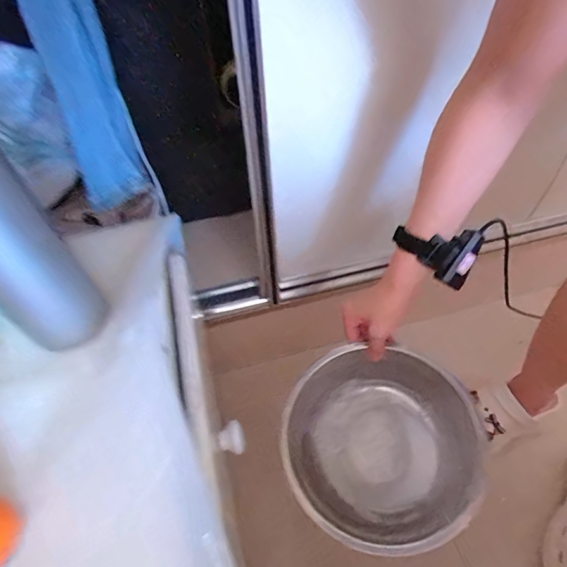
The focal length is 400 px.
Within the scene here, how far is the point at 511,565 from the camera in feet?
2.20

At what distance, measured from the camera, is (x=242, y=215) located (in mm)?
934

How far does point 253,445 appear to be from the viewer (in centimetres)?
85.8

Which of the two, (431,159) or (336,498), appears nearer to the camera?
(431,159)

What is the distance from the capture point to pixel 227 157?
2.641 feet

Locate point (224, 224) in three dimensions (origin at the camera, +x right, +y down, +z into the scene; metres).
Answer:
(-0.135, -0.136, 0.921)

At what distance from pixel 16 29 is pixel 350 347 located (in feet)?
2.03

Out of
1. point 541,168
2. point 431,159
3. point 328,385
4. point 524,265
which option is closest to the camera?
point 431,159

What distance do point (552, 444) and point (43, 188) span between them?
0.99m

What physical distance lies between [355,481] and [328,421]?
0.251 feet

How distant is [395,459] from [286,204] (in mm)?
364

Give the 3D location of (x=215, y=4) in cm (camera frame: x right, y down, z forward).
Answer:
(-9.3, -38.3, 55.2)

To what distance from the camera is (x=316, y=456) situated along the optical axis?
0.50 metres

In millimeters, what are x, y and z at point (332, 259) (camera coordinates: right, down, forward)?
(80, -40, 649)

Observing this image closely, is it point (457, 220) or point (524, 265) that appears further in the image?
point (524, 265)

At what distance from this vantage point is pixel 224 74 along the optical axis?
0.65 m

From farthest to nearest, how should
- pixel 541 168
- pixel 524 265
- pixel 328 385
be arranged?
pixel 524 265 > pixel 541 168 > pixel 328 385

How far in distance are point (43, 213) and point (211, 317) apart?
0.34 meters

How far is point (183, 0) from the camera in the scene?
51.6 cm

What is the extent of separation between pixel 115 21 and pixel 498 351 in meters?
0.90

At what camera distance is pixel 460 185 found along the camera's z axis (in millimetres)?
392

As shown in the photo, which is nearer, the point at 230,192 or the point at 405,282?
the point at 405,282

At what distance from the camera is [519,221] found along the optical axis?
0.73 meters
